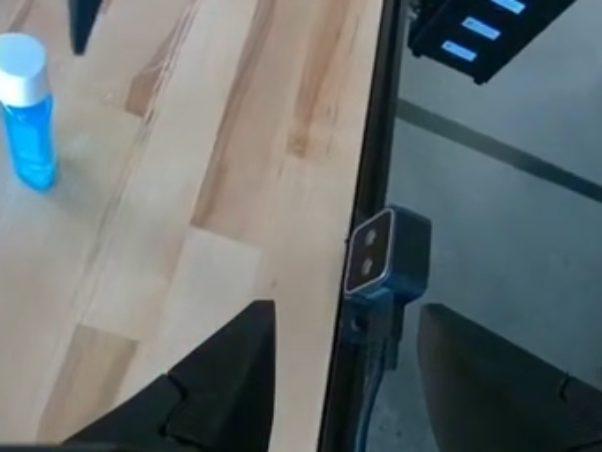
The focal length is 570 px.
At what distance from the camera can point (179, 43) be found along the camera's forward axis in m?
0.367

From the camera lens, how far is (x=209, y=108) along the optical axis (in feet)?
1.165

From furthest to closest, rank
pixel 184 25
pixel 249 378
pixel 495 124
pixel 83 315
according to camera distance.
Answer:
pixel 495 124
pixel 184 25
pixel 83 315
pixel 249 378

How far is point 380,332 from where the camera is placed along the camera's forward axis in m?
0.299

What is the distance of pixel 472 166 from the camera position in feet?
5.543

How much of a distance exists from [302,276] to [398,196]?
4.044 feet

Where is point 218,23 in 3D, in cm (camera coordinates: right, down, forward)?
(-5.6, -13.6, 38.6)

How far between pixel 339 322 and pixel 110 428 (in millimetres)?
272

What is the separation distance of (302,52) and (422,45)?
13.79 inches

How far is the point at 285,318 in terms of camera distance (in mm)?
316

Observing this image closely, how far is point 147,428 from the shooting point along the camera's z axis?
60mm

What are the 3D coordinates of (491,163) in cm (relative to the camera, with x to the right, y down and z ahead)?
(57.0, -18.7, 172.4)

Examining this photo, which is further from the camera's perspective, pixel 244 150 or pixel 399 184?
pixel 399 184

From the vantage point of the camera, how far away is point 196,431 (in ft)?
0.197

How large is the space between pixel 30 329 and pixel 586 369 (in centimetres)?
158.7

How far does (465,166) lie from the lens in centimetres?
167.6

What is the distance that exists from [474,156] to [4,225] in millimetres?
1589

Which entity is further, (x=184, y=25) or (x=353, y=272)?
(x=184, y=25)

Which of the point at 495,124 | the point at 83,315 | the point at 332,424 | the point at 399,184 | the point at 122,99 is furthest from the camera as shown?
the point at 495,124

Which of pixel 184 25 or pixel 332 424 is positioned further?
pixel 184 25

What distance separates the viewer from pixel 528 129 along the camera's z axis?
1.864 meters

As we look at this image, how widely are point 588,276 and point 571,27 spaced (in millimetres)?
1081

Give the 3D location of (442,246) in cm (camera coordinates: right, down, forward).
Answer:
(37.3, 5.4, 151.9)
